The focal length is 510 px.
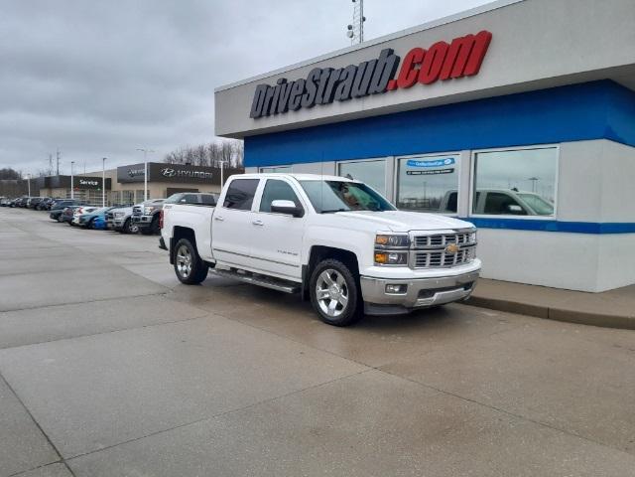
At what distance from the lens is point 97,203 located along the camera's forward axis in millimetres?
74125

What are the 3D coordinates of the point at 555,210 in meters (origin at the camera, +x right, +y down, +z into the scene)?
(4.35, -0.52, 9.38)

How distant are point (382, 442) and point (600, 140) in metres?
7.42

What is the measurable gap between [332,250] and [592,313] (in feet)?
12.5

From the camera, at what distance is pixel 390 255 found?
640 centimetres

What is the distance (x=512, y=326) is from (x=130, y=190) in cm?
6104

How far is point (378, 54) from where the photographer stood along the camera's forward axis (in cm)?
1180

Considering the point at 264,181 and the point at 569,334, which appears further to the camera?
the point at 264,181

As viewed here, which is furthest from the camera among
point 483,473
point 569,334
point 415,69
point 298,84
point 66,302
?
point 298,84

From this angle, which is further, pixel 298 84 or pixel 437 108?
pixel 298 84

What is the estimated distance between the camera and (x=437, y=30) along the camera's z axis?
1057 cm

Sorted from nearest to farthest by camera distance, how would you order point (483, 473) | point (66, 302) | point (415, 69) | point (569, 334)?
1. point (483, 473)
2. point (569, 334)
3. point (66, 302)
4. point (415, 69)

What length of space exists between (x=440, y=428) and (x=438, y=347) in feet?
7.41

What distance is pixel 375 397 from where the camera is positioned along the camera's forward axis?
4535 millimetres

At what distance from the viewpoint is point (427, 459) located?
136 inches

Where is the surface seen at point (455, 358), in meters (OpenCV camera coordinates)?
(1.54, 1.33, 5.71)

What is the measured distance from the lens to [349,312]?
22.0 ft

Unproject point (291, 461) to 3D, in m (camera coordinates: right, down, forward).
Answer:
(-0.17, 1.48, 3.41)

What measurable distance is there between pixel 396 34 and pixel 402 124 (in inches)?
78.2

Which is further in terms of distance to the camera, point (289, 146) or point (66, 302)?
point (289, 146)

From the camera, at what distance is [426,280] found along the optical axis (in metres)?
6.42

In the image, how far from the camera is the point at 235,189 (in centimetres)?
888

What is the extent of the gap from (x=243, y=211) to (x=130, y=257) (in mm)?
7188
